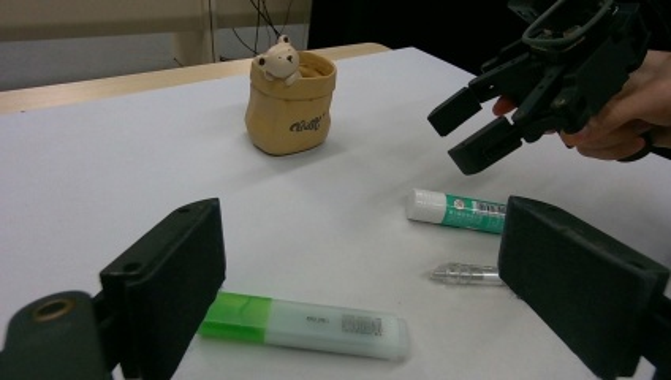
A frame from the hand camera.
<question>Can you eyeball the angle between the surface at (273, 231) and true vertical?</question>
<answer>approx. 90°</answer>
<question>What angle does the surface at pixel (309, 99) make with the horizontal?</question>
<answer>approx. 88°</answer>
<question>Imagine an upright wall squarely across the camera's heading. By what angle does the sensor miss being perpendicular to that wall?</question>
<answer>approx. 50°</answer>
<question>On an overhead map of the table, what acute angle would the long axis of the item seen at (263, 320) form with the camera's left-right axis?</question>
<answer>approx. 3°</answer>
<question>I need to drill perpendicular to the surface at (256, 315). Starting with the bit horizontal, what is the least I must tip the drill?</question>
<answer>approx. 86°</answer>
